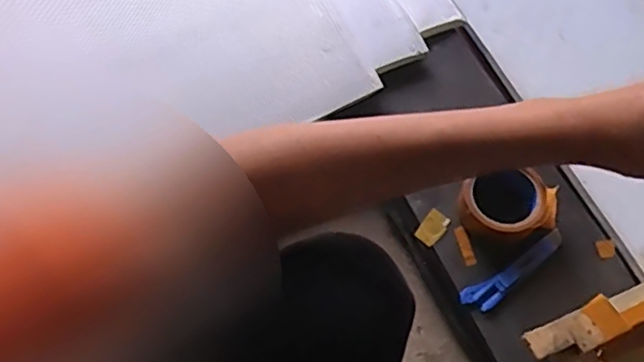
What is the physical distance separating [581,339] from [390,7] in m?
0.48

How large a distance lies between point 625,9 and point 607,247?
0.37 m

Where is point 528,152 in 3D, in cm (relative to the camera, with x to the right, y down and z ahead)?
(11.1, -1.6, 33.1)

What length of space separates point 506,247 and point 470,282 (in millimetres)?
61

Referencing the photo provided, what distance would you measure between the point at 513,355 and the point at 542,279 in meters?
0.10

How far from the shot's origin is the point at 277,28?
0.84 metres

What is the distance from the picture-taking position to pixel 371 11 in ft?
2.72

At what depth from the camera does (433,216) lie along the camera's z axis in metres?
0.74

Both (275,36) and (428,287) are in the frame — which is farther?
(275,36)

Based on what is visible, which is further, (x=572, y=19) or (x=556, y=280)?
(x=572, y=19)

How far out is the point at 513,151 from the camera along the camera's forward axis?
332 millimetres

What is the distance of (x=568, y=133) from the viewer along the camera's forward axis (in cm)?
31.9

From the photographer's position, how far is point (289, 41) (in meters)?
0.82

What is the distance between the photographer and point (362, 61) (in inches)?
31.98

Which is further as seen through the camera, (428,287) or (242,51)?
(242,51)

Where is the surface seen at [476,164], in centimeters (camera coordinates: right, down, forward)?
(8.5, -0.9, 33.9)

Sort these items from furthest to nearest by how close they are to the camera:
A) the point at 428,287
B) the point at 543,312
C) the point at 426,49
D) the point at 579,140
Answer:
the point at 426,49, the point at 428,287, the point at 543,312, the point at 579,140

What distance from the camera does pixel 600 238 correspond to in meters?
0.73

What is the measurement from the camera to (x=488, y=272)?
70.8 centimetres

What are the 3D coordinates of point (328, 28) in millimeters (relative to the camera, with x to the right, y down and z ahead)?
(8, -204, 816)

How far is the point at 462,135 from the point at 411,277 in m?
0.46

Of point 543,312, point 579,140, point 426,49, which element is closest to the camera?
point 579,140

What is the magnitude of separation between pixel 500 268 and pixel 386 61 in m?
0.30
